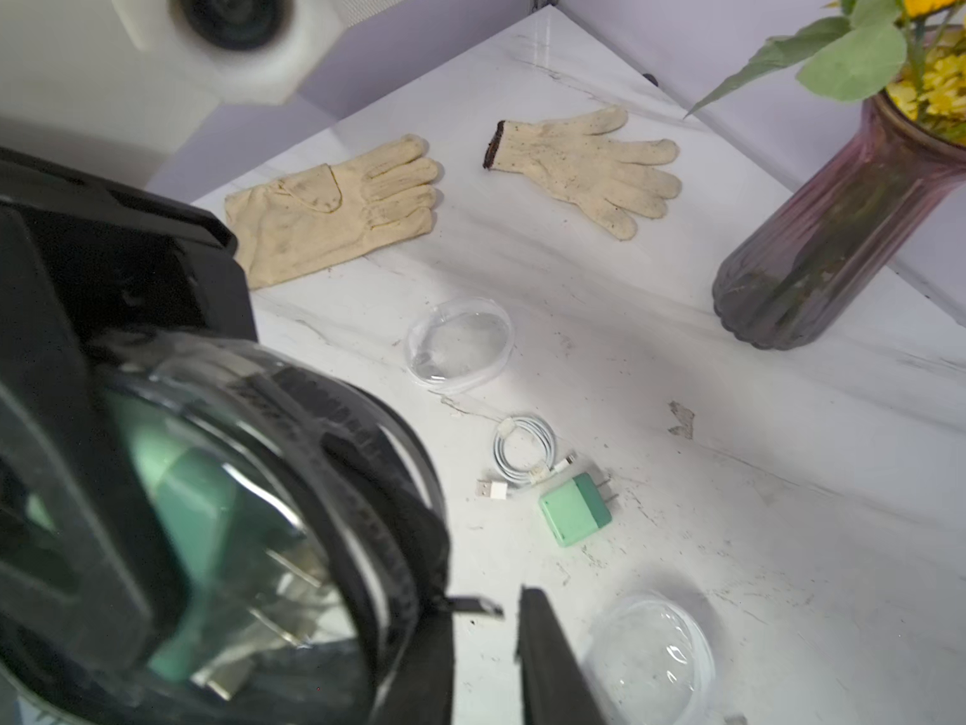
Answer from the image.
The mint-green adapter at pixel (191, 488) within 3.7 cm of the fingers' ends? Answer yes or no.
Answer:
No
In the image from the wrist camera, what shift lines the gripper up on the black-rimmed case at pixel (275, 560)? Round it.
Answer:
Left by 4 cm, up by 3 cm
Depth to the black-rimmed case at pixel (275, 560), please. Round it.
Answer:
About 7 cm
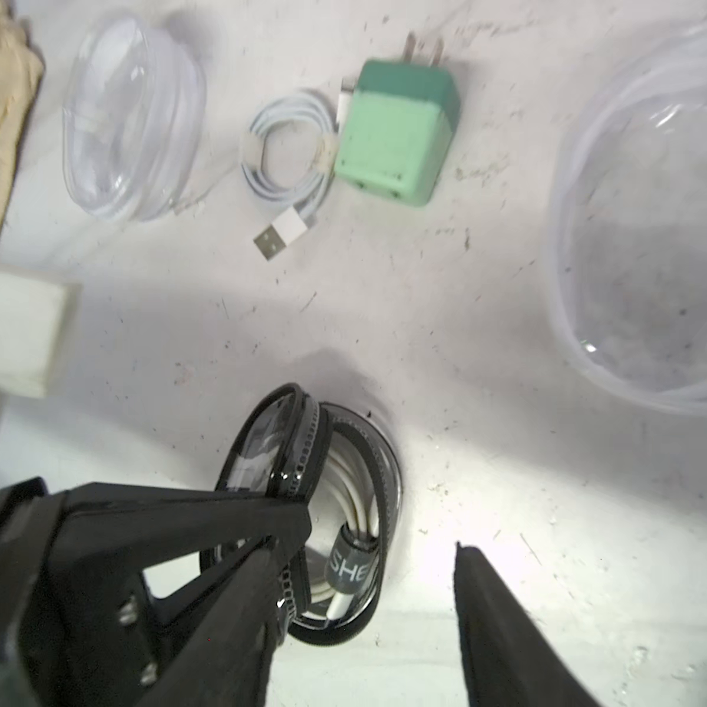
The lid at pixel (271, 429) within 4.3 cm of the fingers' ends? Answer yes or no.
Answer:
No
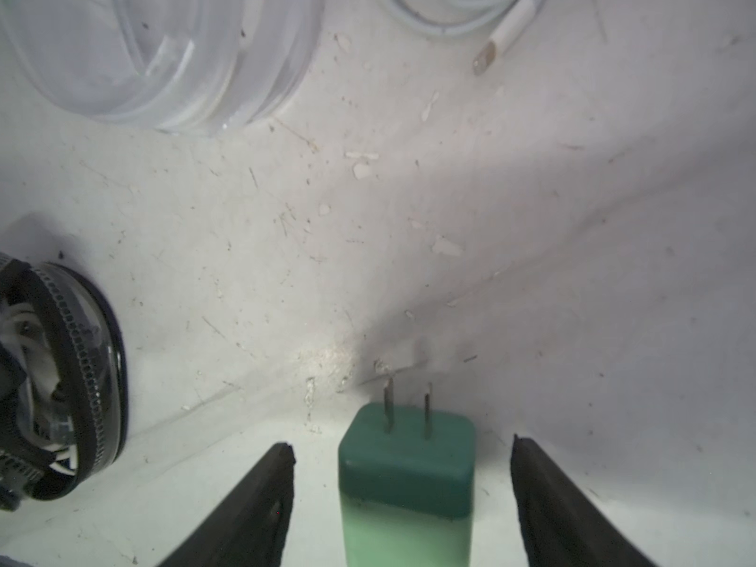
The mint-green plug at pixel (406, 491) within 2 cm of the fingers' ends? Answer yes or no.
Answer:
Yes
